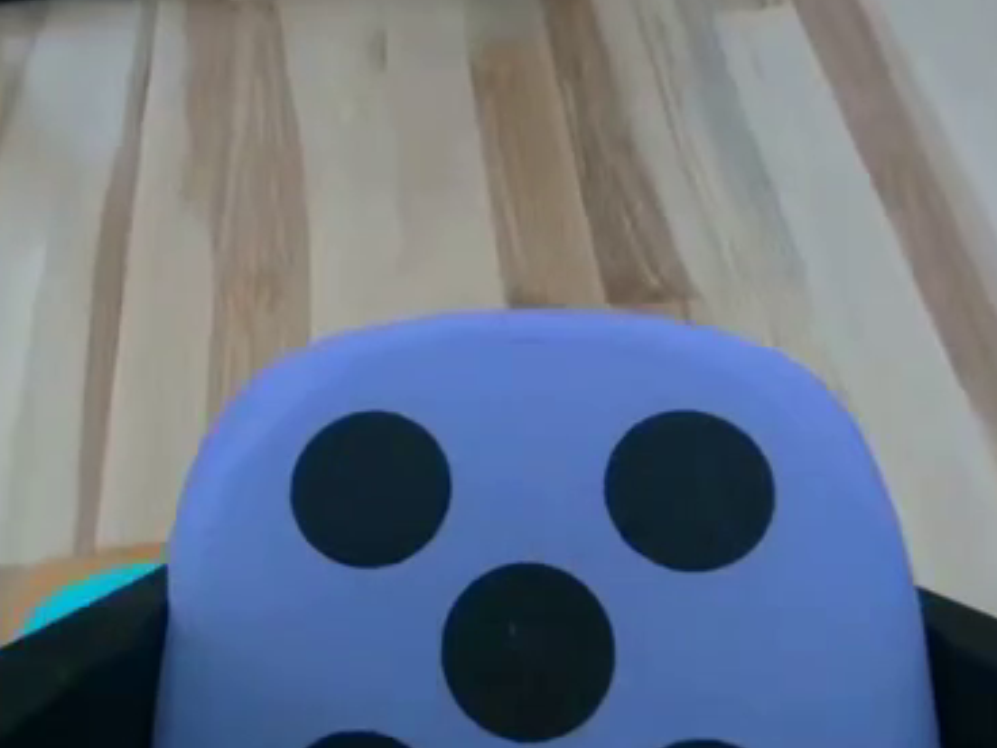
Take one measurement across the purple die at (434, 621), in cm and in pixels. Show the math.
Actual span ≈ 7.3 cm
Opposite edges: (172, 621), (919, 621)
Apparent span = 919 − 172 = 747 px
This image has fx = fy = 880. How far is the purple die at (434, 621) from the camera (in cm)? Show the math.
Distance from the camera = focal length × actual span / apparent span = 880 × 7.3 / 747 = 8.6 cm
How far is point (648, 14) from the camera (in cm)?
47.6
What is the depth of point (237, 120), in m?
0.467
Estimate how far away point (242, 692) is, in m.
0.084
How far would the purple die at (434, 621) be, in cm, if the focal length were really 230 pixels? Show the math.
Distance from the camera = focal length × actual span / apparent span = 230 × 7.3 / 747 = 2.2 cm
